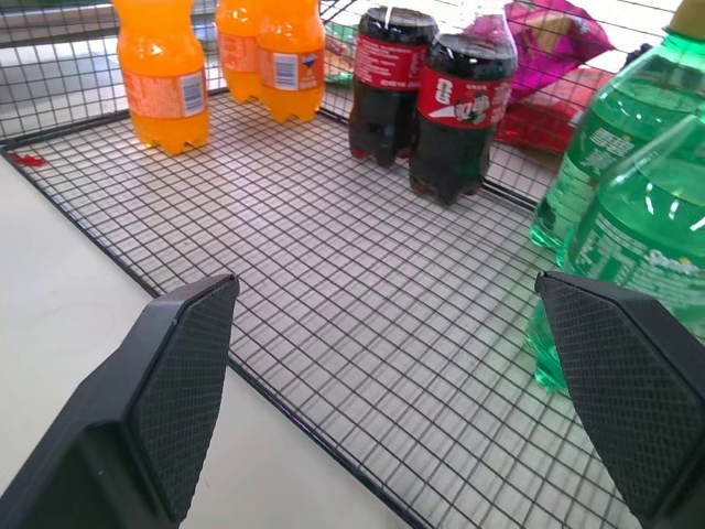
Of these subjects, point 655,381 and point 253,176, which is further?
point 253,176

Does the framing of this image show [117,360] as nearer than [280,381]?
Yes

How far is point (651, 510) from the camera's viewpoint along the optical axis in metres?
0.066

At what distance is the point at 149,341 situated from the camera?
0.066 metres

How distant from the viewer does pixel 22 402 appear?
0.625ft

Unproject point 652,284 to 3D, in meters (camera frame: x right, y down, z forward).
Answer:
(0.112, 0.008, 0.160)

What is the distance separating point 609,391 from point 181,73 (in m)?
0.335

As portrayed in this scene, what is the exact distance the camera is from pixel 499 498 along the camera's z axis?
7.16 inches

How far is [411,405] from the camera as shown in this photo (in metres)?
0.211

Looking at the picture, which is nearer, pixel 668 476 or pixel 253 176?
pixel 668 476

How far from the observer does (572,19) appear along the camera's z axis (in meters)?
0.397

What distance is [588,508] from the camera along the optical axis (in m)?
0.182

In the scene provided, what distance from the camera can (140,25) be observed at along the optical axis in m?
0.295

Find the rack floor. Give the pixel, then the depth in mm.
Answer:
(364, 332), 241 mm

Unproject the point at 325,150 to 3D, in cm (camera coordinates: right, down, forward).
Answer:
(-2.2, -10.1, 38.8)

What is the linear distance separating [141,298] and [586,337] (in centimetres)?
22.7

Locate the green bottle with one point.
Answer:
(622, 265)

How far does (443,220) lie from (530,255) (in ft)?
0.217

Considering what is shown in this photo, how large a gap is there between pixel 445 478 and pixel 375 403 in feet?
0.147
